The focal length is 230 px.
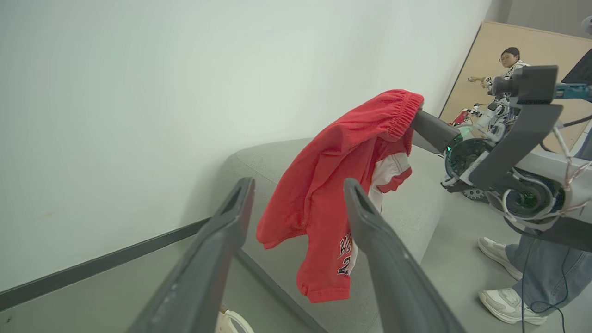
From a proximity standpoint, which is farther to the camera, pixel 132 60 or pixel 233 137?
pixel 233 137

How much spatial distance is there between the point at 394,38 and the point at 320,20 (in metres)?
0.646

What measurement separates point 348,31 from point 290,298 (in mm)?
940

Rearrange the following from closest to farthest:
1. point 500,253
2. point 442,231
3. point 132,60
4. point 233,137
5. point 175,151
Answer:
point 132,60 < point 175,151 < point 233,137 < point 500,253 < point 442,231

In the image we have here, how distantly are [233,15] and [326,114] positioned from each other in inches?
23.33

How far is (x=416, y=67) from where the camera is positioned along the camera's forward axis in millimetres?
1541

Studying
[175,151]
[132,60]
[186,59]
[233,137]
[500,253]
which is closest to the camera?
[132,60]

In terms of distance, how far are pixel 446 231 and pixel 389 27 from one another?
1094 mm

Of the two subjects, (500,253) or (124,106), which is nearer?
(124,106)

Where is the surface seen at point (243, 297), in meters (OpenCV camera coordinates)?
(-0.151, 0.337, 0.620)

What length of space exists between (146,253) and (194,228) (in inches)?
6.10

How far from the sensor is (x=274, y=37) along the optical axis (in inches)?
24.82

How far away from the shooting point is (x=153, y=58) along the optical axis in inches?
17.58

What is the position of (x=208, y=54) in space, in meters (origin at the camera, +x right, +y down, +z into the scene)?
(-0.212, -0.292, 0.524)

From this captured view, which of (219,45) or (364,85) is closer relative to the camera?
(219,45)

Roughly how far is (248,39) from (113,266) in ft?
2.322

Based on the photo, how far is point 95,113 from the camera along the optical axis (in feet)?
1.373

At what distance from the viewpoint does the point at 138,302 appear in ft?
1.721

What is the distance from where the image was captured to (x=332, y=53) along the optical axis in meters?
0.846

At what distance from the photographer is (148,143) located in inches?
20.49

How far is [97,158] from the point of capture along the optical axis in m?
0.455

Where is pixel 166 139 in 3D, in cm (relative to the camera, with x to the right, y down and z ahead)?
(-32.6, -9.3, 54.7)

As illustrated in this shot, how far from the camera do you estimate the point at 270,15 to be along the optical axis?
59.0 cm
